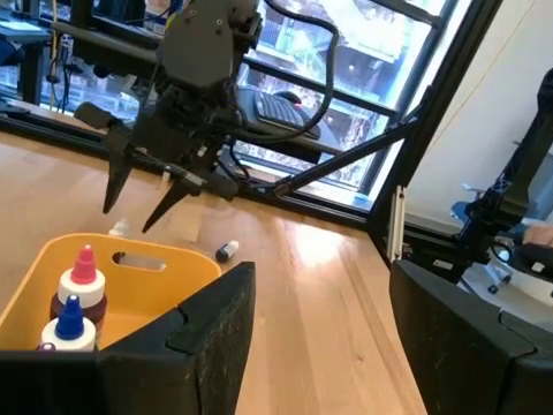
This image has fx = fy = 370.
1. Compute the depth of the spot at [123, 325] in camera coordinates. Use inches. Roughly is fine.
13 inches.
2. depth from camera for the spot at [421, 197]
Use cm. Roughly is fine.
Around 308 centimetres.
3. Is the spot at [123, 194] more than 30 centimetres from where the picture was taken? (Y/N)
Y
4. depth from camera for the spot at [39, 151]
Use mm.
Looks like 581 millimetres.
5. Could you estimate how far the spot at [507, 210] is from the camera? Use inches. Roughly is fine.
Looks like 28 inches.
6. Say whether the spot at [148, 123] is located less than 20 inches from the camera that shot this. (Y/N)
Y
